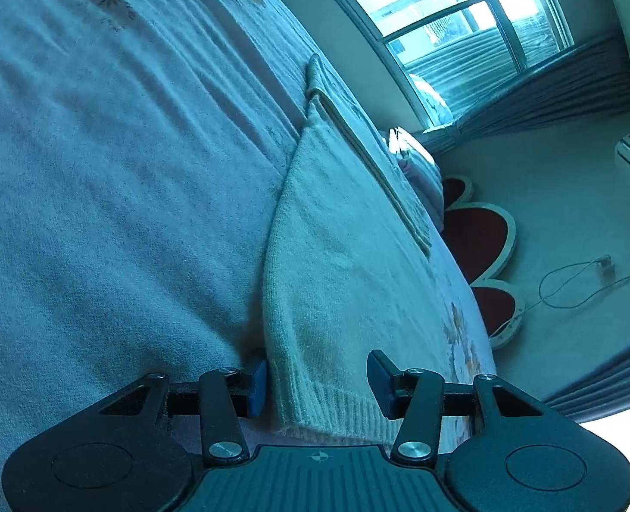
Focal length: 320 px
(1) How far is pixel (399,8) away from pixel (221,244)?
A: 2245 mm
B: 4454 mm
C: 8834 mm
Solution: A
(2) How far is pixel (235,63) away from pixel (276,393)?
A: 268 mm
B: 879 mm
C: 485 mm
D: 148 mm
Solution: A
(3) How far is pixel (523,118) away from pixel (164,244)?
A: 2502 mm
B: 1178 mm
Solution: A
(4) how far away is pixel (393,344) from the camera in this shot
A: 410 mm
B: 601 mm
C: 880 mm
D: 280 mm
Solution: D
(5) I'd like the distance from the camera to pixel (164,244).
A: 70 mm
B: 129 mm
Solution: B
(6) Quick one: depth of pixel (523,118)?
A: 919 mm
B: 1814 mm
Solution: B
